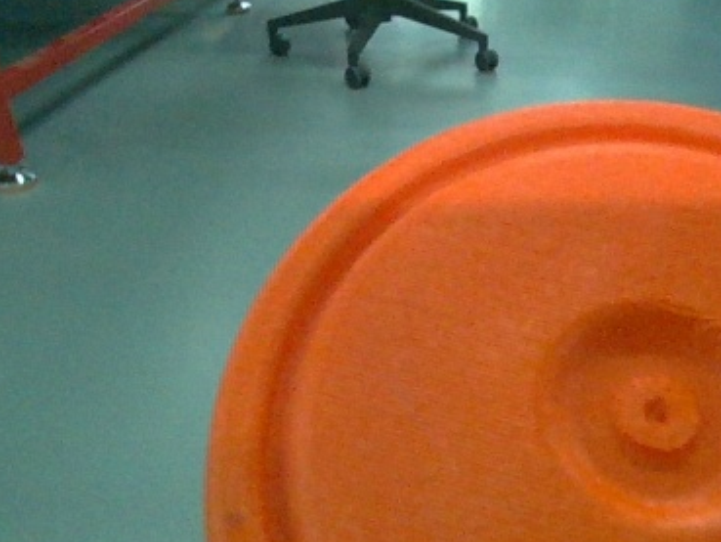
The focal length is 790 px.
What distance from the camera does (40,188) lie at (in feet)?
5.152

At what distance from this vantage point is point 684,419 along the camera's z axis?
7.1 centimetres

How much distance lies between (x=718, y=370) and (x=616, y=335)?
0.036 ft

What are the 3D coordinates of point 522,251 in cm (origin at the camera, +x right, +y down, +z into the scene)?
(1.7, -0.2, 8.0)

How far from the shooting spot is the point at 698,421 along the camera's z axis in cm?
7.1

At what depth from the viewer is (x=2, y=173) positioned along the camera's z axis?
62.04 inches

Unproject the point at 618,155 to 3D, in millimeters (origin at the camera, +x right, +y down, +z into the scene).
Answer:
(27, -12, 81)

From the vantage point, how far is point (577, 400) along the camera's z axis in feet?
0.245

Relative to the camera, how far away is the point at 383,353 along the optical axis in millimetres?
79

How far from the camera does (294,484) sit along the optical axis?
2.98 inches

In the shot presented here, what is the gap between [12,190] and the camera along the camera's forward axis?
1.566 metres

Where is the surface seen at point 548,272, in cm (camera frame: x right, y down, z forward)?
(1.9, 0.0, 7.9)

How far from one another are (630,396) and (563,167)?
0.025 meters

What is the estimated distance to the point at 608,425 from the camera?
0.239 ft
